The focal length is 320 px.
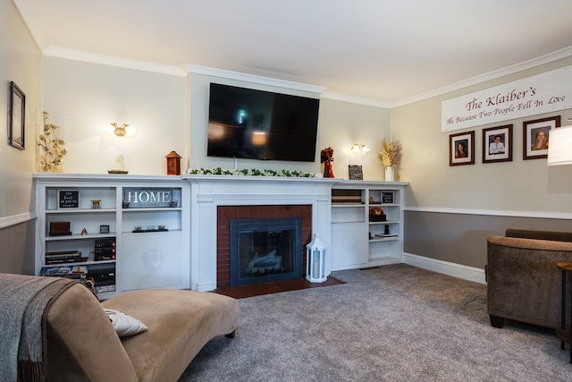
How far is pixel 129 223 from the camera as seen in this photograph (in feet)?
12.2

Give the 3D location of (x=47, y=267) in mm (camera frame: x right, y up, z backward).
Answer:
(-2360, -762, -3199)

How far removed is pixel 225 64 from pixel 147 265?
2.45m

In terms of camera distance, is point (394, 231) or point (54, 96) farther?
point (394, 231)

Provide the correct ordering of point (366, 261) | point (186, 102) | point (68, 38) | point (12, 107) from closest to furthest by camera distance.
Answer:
1. point (12, 107)
2. point (68, 38)
3. point (186, 102)
4. point (366, 261)

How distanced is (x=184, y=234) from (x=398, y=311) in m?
2.42

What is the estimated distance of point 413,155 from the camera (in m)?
5.04

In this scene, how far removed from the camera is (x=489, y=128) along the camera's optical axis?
4.03 metres

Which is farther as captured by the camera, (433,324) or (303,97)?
(303,97)

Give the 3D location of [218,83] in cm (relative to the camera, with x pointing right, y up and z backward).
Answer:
(-83, 131, -396)

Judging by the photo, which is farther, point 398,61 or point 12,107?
point 398,61

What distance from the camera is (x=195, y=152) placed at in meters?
3.86

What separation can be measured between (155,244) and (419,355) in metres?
2.80

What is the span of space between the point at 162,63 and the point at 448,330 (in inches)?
158

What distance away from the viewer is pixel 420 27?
289 cm

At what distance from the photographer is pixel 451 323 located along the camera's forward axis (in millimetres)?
2828

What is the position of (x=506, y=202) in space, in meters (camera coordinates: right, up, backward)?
(2.62, -0.14, -3.84)

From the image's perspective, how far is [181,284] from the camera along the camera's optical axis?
12.2 ft

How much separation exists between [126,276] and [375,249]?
362 centimetres

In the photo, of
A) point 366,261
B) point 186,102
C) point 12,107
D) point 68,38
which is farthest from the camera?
point 366,261

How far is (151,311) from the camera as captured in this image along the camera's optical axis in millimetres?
1908

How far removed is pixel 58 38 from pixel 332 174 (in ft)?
11.5

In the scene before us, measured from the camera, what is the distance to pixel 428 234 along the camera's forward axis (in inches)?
188
